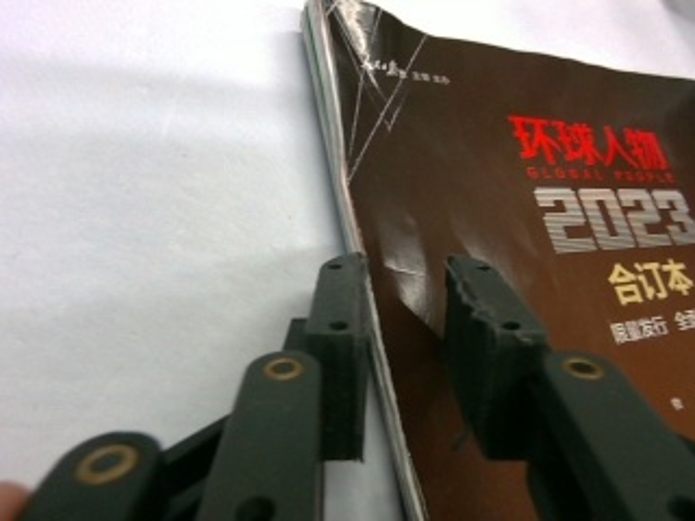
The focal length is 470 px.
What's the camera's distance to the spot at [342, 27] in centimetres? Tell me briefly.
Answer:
Somewhere near 13.7 centimeters.
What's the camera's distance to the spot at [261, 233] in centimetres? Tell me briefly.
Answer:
Somewhere near 11.2 centimeters.
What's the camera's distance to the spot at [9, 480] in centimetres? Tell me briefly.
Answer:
Somewhere near 8.0 centimeters.
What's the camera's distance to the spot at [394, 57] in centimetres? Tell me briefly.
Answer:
Somewhere near 14.5 centimeters.
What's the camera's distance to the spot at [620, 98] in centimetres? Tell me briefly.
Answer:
Somewhere near 18.8 centimeters.
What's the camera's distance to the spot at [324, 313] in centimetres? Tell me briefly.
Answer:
Somewhere near 7.6 centimeters.
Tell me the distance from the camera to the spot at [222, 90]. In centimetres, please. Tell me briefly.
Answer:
Maybe 12.4 centimeters.
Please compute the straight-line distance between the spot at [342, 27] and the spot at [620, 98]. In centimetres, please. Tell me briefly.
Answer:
About 12.4 centimeters.
